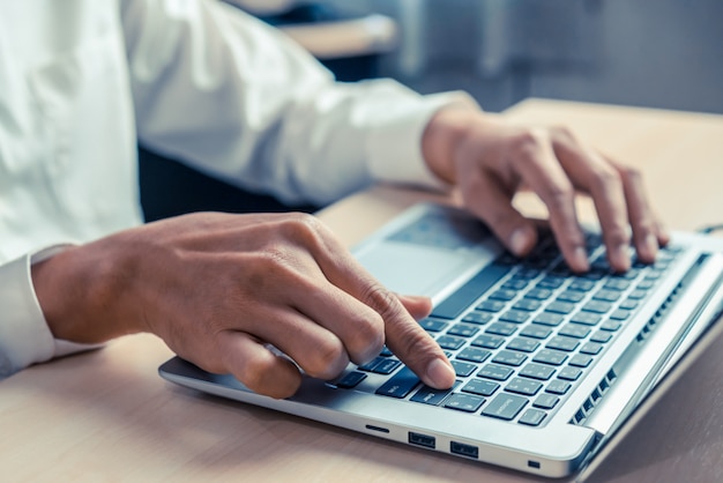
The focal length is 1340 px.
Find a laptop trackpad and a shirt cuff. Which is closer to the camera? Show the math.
Laptop trackpad: pixel (416, 267), depth ≈ 79.2 cm
Shirt cuff: pixel (408, 140), depth ≈ 97.5 cm
Depths: 79.2 < 97.5
Answer: laptop trackpad
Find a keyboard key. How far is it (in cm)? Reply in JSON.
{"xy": [470, 291], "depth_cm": 74.6}
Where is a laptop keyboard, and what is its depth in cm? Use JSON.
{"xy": [523, 333], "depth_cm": 68.8}
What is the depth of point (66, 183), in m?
0.945
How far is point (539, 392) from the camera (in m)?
0.627
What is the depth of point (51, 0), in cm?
94.5
